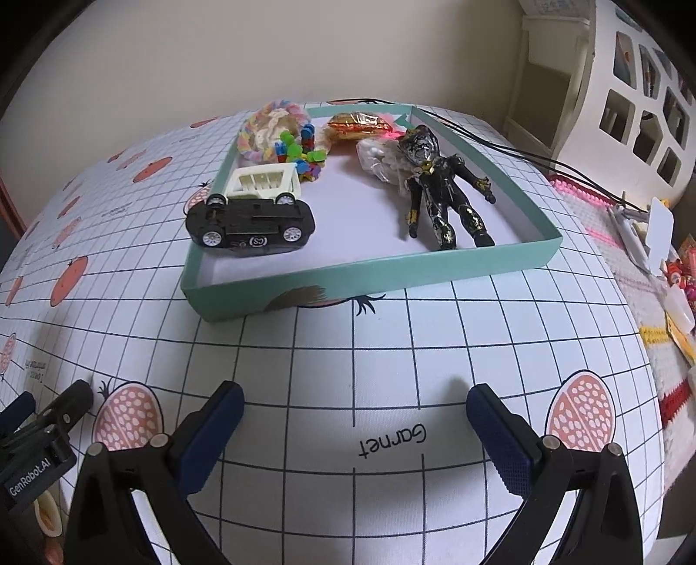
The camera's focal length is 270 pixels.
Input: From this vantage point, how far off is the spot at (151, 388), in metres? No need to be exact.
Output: 0.11
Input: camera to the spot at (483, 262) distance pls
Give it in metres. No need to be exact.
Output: 0.14
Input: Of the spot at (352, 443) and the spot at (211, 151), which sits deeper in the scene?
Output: spot at (211, 151)
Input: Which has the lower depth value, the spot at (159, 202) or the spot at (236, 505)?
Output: spot at (236, 505)
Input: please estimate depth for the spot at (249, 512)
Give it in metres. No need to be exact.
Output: 0.08
